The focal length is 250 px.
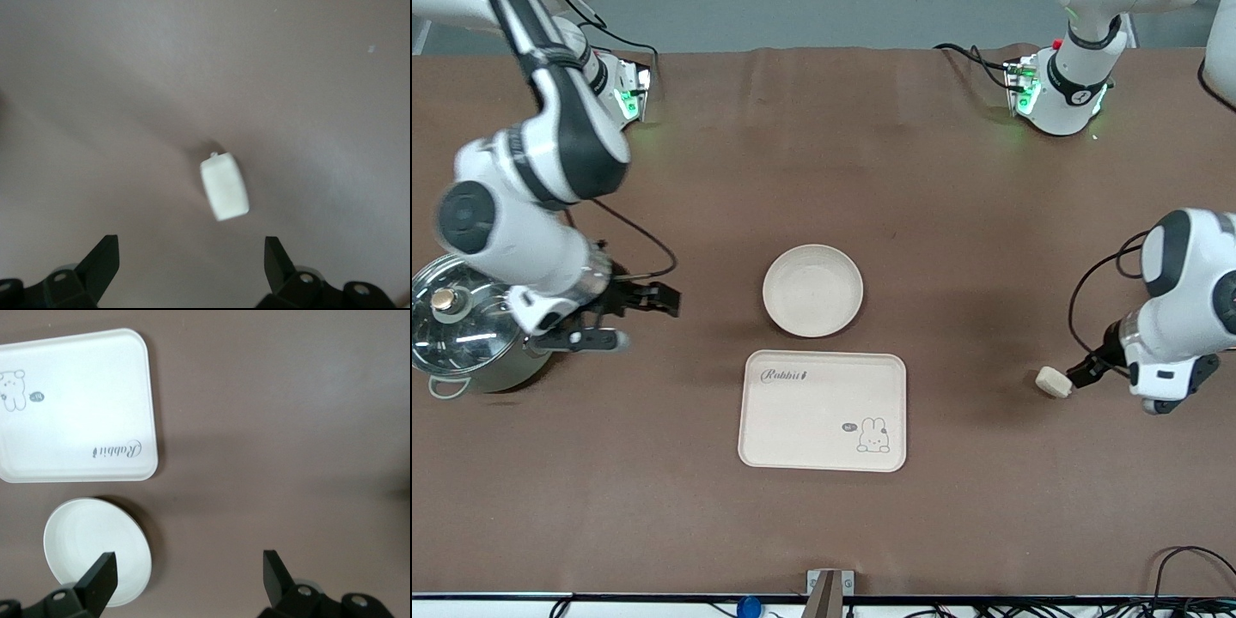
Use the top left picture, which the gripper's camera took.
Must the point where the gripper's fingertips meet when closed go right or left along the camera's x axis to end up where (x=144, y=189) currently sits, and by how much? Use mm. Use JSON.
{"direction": "left", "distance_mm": 62}

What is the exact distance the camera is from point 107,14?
0.805 feet

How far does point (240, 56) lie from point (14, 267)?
0.384 metres

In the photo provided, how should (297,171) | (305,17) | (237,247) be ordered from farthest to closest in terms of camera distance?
(237,247), (297,171), (305,17)

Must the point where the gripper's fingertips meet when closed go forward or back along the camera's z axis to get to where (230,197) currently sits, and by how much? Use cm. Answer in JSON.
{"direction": "forward", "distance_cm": 8.6}

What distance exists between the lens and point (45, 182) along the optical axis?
29.2 cm

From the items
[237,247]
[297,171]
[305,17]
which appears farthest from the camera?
[237,247]

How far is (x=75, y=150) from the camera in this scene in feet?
0.921

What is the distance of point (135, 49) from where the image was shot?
0.827 feet

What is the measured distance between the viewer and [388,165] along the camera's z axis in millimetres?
271

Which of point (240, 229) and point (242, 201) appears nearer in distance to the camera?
point (242, 201)

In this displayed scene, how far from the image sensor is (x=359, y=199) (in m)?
0.282

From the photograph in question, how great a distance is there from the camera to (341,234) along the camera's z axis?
29.3cm

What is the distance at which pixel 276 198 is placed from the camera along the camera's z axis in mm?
286

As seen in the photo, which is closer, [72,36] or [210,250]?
[72,36]

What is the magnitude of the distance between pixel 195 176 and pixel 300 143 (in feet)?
0.397

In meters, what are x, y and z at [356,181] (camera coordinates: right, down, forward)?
(0.169, 0.027, 0.277)

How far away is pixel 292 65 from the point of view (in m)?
0.250

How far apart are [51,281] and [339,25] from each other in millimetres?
298

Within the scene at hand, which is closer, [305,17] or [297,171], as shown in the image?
[305,17]

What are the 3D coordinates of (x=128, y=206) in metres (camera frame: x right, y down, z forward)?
(-0.093, 0.059, 0.295)

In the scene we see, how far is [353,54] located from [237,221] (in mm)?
215

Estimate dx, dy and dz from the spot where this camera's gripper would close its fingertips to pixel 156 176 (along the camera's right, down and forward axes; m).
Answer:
(-0.047, -0.039, 0.120)

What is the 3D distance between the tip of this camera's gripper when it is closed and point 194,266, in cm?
16.5

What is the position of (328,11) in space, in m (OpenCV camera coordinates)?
(0.117, -0.140, 0.237)

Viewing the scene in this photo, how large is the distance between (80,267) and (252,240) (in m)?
0.223

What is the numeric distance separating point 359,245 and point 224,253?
0.163 metres
